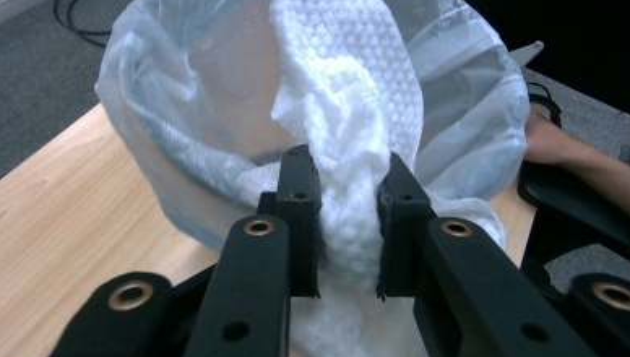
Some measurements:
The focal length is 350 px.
Question: Can you see a pale blue plastic bag? True or false?
Answer: true

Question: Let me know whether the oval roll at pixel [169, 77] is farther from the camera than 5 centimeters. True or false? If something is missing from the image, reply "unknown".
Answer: unknown

Question: Please identify which of the surface at [556, 164] and the surface at [88, 80] is nearest the camera. Reply in plain English.
Answer: The surface at [556, 164] is the nearer one.

Question: Tell me the distance from the camera to the surface at [629, 132]. Reply in plain English.
Answer: Its depth is about 138.1 centimeters.

